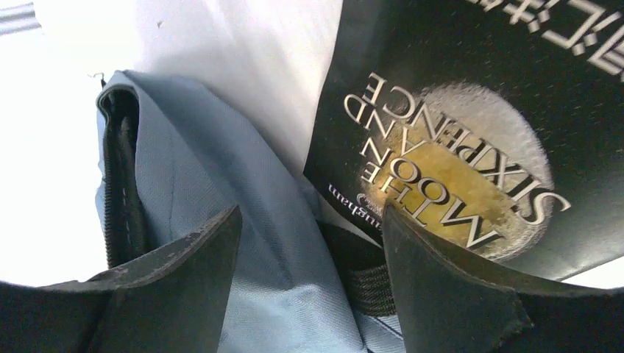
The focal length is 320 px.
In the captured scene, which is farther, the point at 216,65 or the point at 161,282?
the point at 216,65

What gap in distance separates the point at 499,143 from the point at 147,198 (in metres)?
0.147

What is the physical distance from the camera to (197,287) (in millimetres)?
93

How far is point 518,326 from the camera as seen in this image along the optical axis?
0.053 meters

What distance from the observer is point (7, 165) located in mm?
545

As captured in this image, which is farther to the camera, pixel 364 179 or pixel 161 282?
pixel 364 179

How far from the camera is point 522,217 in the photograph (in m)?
0.104

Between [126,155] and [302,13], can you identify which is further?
[126,155]

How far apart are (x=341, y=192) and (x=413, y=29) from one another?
8.7 centimetres

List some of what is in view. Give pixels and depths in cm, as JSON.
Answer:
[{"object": "book", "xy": [456, 147], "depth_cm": 10.8}]

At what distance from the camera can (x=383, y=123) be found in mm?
124

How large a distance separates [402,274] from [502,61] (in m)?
0.076

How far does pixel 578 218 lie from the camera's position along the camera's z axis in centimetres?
9.2

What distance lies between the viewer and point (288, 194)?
159 mm

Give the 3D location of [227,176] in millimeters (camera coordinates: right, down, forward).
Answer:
(-44, 0, 159)

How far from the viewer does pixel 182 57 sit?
0.733 ft

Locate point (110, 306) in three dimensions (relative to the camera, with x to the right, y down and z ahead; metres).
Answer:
(-0.035, 0.022, 0.054)

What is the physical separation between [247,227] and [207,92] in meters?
0.085
